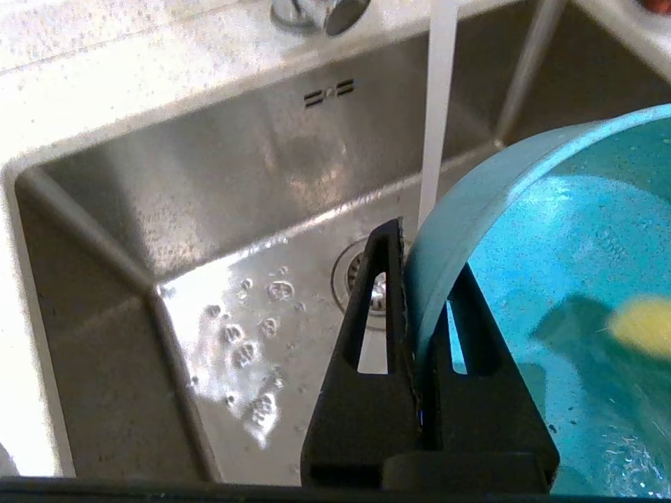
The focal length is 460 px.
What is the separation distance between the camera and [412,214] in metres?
0.548

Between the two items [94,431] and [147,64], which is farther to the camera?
[147,64]

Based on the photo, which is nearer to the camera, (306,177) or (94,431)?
(94,431)

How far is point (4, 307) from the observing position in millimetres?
276

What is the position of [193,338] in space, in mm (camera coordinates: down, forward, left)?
(92, 487, 148)

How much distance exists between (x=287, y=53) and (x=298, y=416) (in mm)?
331

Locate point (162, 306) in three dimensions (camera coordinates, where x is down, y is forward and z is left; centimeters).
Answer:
(6.0, 50.3, 18.6)

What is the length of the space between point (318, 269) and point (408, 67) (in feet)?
0.761

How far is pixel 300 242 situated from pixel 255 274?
0.209 ft

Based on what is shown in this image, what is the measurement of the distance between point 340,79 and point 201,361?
309mm

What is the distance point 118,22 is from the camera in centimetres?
38.6

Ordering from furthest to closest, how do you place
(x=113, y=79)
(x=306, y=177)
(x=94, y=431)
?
(x=306, y=177), (x=113, y=79), (x=94, y=431)

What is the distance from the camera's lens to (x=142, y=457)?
32.1 cm

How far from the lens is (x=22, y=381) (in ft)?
0.828

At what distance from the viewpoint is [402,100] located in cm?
45.3

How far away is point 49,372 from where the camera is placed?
26.4 centimetres

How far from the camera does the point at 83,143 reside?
1.130 ft
